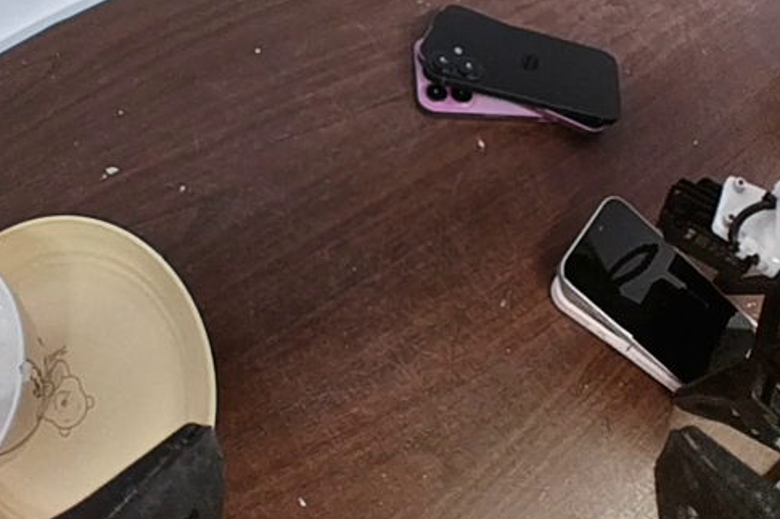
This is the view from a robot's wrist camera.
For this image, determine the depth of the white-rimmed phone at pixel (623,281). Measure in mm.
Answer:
Roughly 308 millimeters.
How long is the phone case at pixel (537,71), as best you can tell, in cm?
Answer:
Roughly 14.9 centimeters.
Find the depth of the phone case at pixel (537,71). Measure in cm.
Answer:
Roughly 38.0 centimeters.
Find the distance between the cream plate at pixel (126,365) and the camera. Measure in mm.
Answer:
Roughly 254 millimeters.
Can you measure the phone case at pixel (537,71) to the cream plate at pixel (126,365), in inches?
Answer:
Roughly 13.0 inches.
